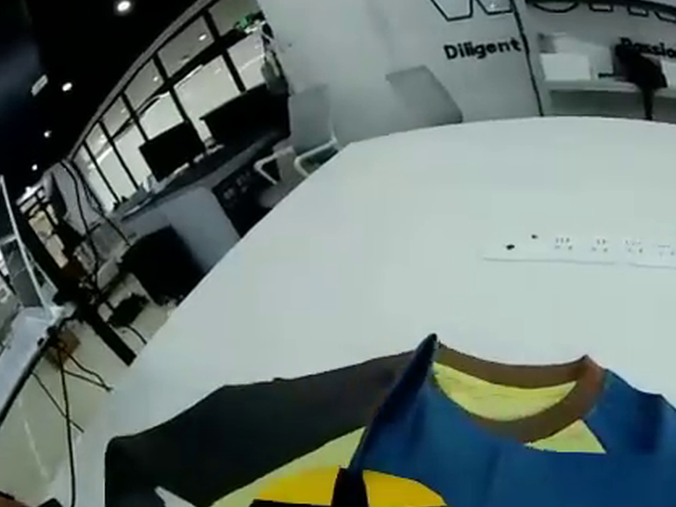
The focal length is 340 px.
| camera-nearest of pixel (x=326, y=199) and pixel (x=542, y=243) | pixel (x=542, y=243) |
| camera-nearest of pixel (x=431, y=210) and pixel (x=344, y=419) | pixel (x=344, y=419) |
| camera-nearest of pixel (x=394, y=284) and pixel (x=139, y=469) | pixel (x=139, y=469) |
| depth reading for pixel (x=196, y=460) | 237mm |
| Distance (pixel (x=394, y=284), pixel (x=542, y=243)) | 171mm |
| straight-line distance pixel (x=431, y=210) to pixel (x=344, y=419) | 321mm |
